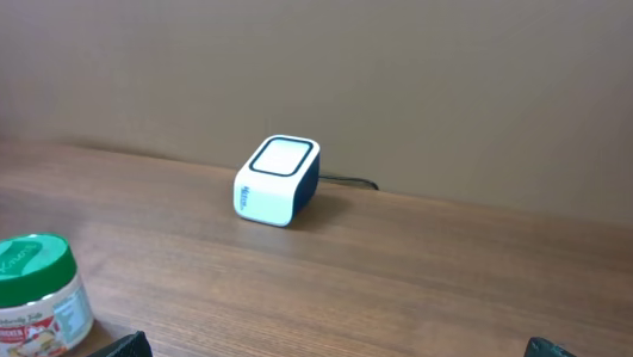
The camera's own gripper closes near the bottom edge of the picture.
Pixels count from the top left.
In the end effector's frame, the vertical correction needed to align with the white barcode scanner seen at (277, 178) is 96 millimetres down.
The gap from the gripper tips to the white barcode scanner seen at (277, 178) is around 421 millimetres.
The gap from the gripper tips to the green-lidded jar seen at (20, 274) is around 284 millimetres.
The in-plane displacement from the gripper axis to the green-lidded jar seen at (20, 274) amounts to 224 millimetres left and 80 millimetres down.
